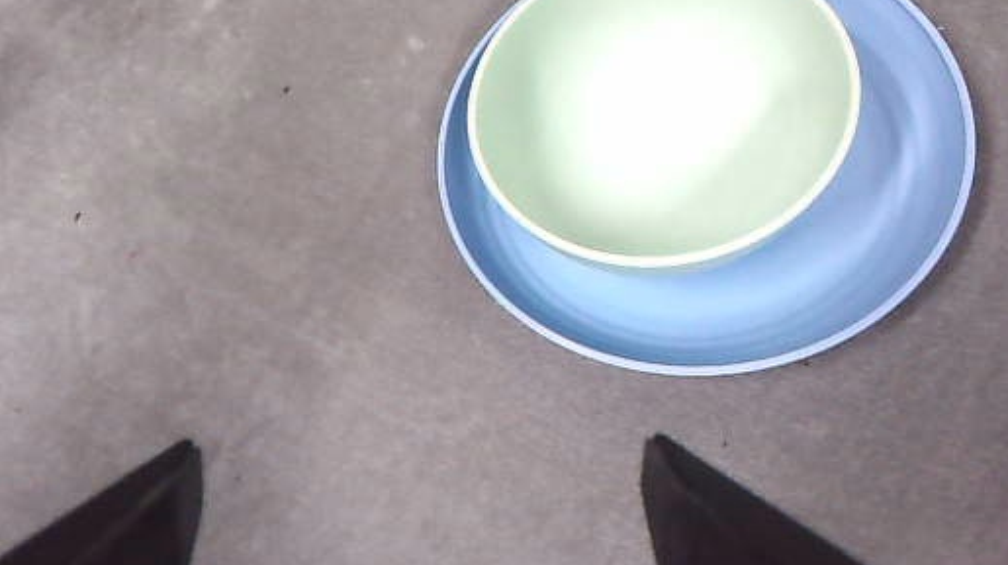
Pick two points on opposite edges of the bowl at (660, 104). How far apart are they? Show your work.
True span ≈ 13.7 cm
Opposite edges: (470, 105), (860, 105)
Apparent span = 860 - 470 = 390 px
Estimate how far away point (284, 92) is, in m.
0.440
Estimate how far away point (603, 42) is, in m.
0.378
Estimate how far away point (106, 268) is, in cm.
42.4
